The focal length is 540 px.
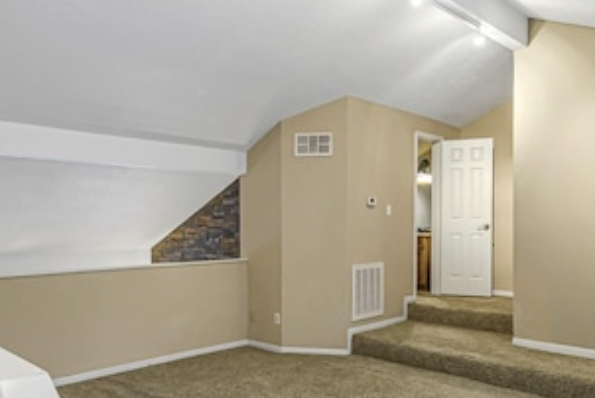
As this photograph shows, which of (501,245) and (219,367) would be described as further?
(501,245)

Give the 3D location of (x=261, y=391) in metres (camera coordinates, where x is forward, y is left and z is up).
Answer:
(3.97, 0.28, -1.46)

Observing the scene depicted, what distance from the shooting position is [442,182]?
640 centimetres

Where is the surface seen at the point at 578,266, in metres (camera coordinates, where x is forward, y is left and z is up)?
(4.42, -2.21, -0.56)

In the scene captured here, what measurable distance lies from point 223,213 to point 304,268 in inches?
53.0

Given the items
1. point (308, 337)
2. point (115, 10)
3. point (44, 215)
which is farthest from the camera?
point (308, 337)

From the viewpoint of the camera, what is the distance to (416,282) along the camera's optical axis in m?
6.52

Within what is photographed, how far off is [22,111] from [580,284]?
14.3 ft

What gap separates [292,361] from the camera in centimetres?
477

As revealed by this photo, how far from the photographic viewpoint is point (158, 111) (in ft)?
13.4

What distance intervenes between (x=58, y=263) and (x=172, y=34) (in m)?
2.73

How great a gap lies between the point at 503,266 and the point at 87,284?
4.64 metres

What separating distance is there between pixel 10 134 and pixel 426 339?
3795 millimetres

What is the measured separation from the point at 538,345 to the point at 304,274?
2076 mm

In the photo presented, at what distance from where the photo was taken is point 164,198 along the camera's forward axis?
4.90 m

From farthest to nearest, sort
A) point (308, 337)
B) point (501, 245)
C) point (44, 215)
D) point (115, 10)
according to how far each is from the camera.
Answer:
point (501, 245)
point (308, 337)
point (44, 215)
point (115, 10)

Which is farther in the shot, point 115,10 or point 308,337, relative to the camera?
point 308,337

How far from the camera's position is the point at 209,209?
20.0 feet

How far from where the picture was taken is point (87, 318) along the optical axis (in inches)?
164

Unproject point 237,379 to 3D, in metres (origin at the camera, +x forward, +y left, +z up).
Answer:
(4.24, 0.49, -1.47)

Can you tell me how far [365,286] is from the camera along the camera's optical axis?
526 cm

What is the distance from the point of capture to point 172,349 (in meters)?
4.73

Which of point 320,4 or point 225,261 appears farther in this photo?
point 225,261
